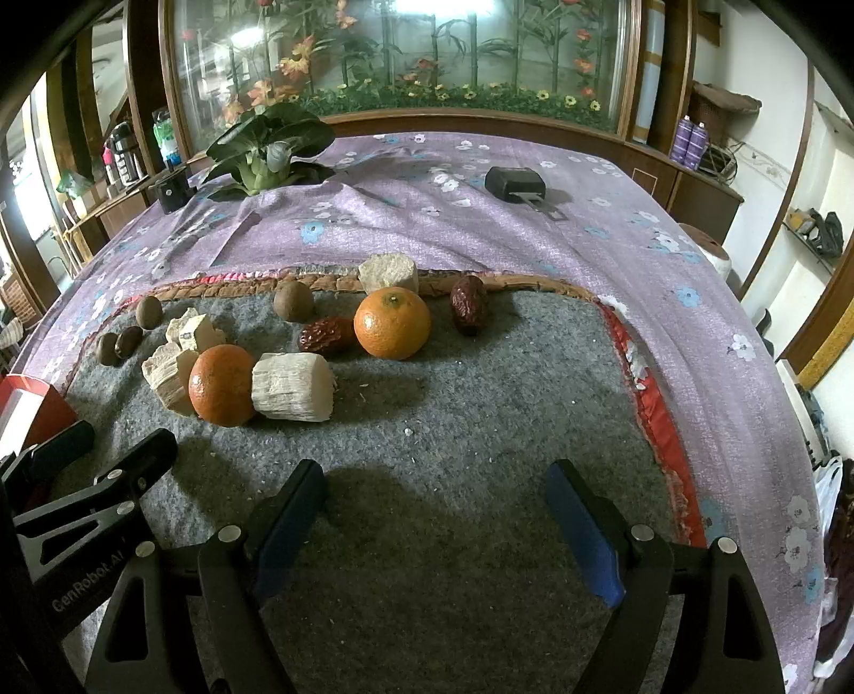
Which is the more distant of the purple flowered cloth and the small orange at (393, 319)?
Of the purple flowered cloth and the small orange at (393, 319), the more remote from the camera is the purple flowered cloth.
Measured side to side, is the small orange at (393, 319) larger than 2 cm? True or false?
True.
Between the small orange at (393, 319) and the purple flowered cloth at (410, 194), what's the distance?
The direct distance between the small orange at (393, 319) and the purple flowered cloth at (410, 194) works out to 21.0 cm.
